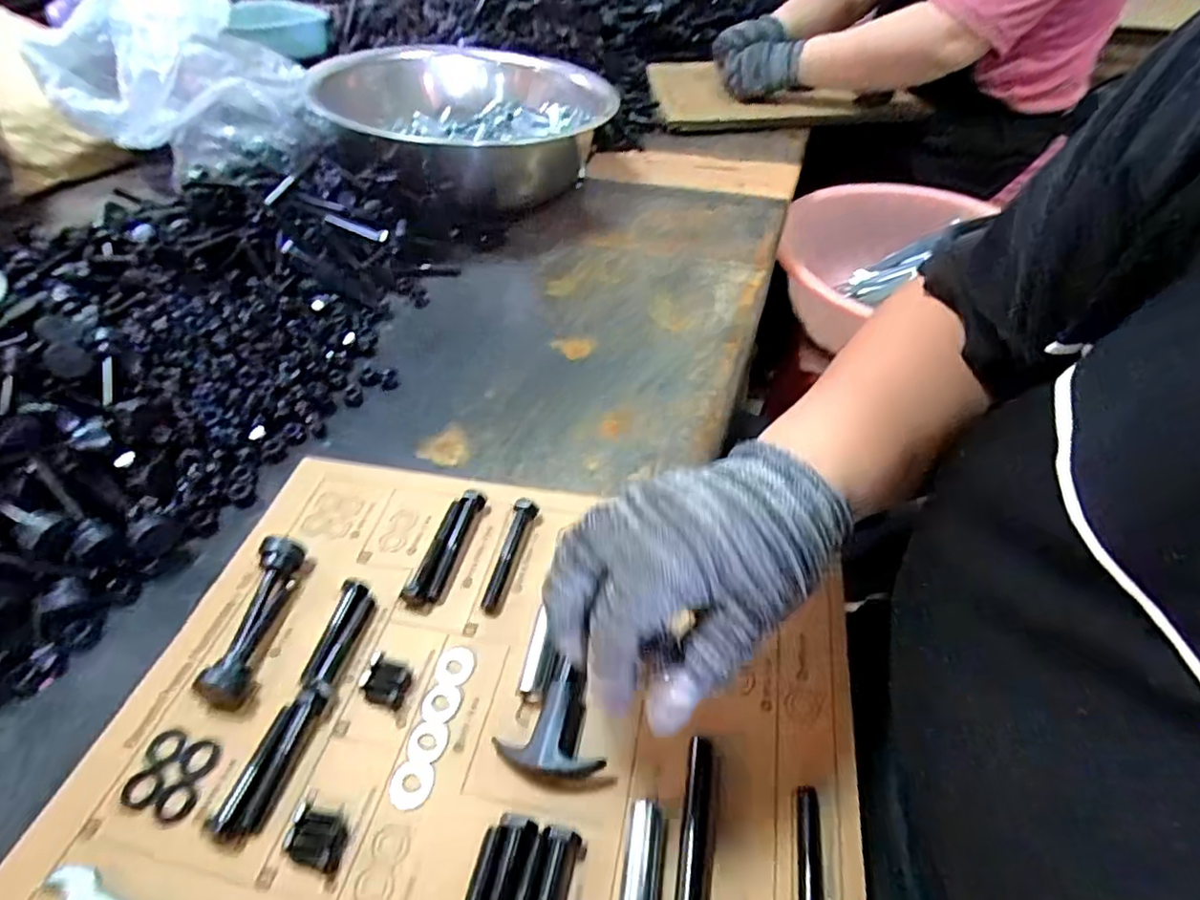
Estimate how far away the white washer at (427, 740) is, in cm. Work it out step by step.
Edges: (407, 742), (448, 742)
True span ~ 2.1 cm
Apparent span = 448 - 407 = 41 px
Focal length ~ 610 px
Distance = focal length * true span / apparent span = 610 * 2.1 / 41 = 31.2 cm
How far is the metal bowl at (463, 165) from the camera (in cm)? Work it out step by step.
Edges: (305, 79), (617, 111)
True span ~ 39.0 cm
Apparent span = sqrt((617 - 305)**2 + (111 - 79)**2) = 314 px
Distance = focal length * true span / apparent span = 610 * 39.0 / 314 = 75.8 cm
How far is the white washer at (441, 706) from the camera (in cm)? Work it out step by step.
Edges: (420, 704), (460, 704)
True span ~ 2.1 cm
Apparent span = 460 - 420 = 40 px
Distance = focal length * true span / apparent span = 610 * 2.1 / 40 = 32.0 cm
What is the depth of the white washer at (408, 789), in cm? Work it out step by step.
Edges: (410, 761), (410, 810)
True span ~ 2.4 cm
Apparent span = 810 - 761 = 49 px
Distance = focal length * true span / apparent span = 610 * 2.4 / 49 = 29.9 cm
